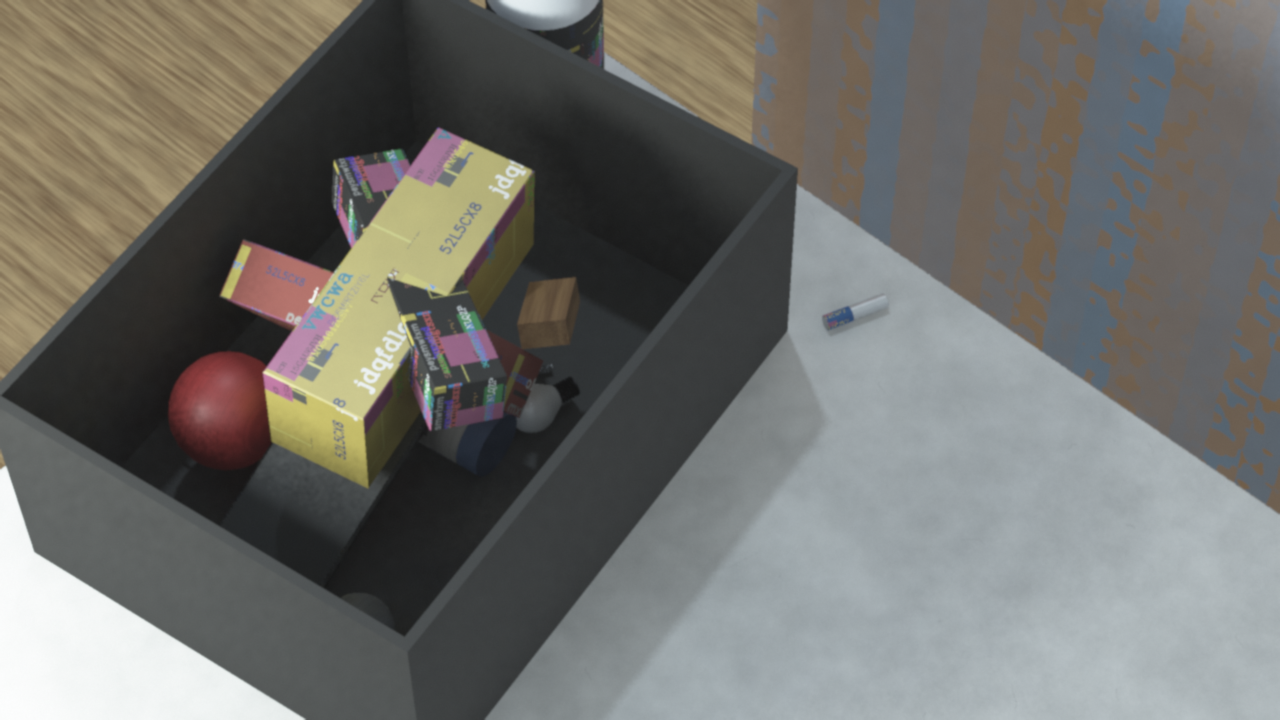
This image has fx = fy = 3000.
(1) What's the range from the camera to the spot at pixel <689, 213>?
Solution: Approx. 1.9 m.
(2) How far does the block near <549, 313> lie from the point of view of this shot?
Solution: Approx. 1.8 m.
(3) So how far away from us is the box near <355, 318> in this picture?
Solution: Approx. 1.7 m.
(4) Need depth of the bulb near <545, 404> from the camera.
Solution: Approx. 1.9 m.
